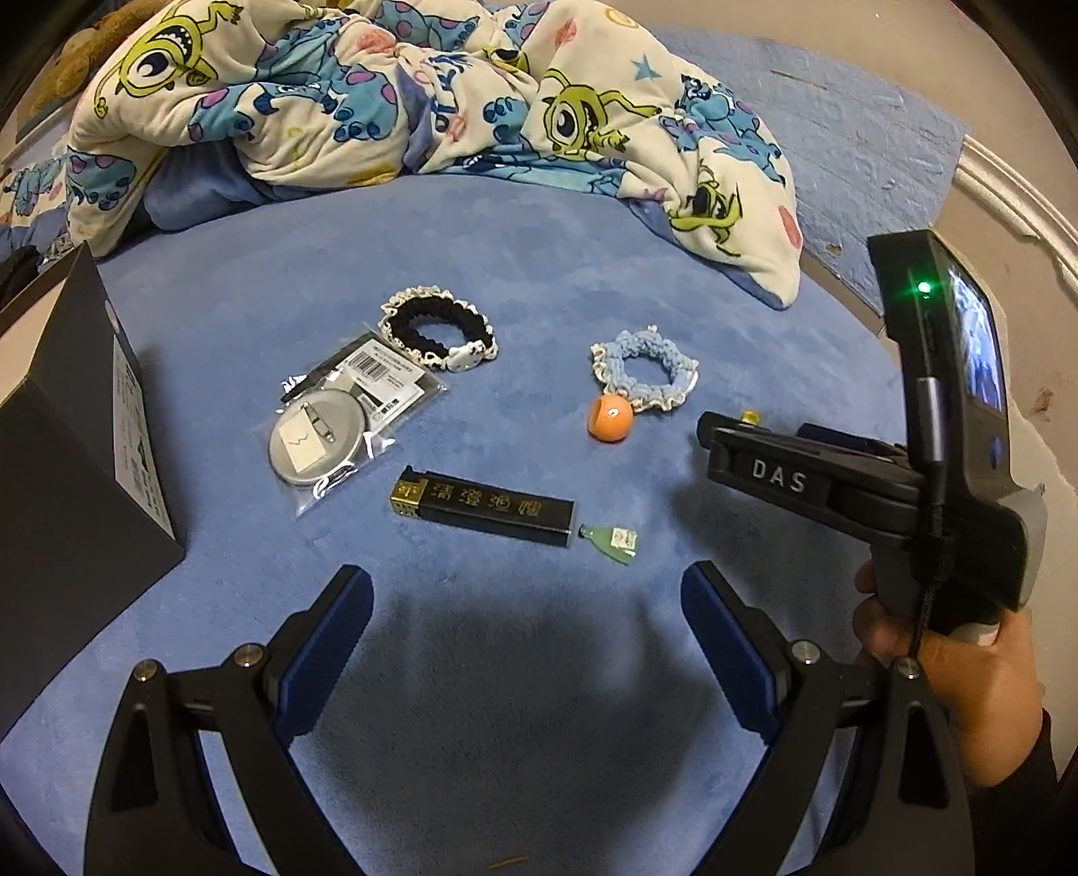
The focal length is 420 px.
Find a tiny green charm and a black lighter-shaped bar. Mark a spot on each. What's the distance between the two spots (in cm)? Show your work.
Tiny green charm: pixel (612, 541), depth ~ 16.9 cm
Black lighter-shaped bar: pixel (484, 506), depth ~ 17.0 cm
Offset across the image ~ 5.5 cm
Depth offset = 17.0 - 16.9 = 0.1 cm
Total distance = sqrt(offset across the image**2 + depth offset**2) = sqrt(5.5**2 + 0.1**2) = 5.5 cm
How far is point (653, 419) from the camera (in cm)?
22.5
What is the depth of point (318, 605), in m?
0.086
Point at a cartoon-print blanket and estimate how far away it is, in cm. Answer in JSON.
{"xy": [432, 108], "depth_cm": 42.6}
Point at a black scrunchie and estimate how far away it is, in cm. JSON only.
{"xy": [438, 335], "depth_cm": 25.0}
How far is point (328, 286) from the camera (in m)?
0.287
